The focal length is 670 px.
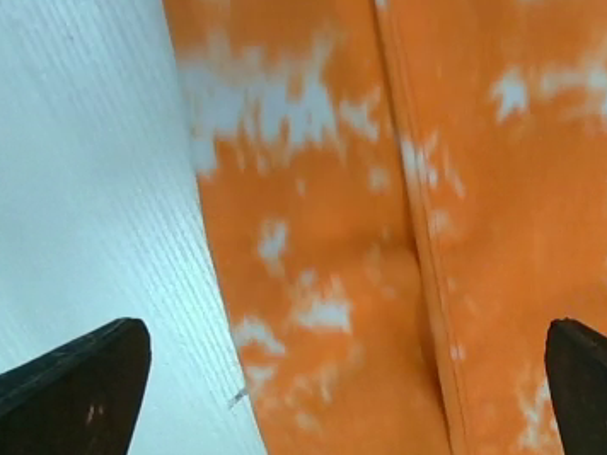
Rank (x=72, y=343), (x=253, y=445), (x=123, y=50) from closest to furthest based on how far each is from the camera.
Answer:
(x=72, y=343), (x=123, y=50), (x=253, y=445)

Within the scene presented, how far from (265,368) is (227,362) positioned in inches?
0.59

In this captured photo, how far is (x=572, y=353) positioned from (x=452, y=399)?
0.149 metres

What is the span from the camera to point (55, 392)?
11.1 centimetres

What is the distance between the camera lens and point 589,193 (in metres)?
0.250

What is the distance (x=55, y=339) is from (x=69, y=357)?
0.150m

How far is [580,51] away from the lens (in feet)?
0.768

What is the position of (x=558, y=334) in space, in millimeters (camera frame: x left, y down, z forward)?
(-54, 23, 137)

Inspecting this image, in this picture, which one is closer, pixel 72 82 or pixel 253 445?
pixel 72 82

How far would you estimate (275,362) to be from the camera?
26.4cm

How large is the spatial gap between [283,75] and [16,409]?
15.9 centimetres

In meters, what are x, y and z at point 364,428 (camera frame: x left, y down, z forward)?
(-0.025, 0.083, 0.271)

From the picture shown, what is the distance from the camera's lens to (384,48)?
23.1cm

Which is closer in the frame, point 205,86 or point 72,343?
point 72,343

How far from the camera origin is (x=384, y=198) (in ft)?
0.806

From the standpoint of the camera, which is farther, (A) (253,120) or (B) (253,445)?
(B) (253,445)

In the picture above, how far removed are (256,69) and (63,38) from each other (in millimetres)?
62

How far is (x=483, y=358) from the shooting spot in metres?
0.264

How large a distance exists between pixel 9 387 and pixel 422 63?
17.4 cm

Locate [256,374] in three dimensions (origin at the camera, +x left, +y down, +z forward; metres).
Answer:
(0.018, 0.058, 0.266)

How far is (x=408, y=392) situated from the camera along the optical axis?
26.6 cm

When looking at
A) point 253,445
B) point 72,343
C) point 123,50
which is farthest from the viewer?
point 253,445

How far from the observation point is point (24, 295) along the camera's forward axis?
25.3 centimetres
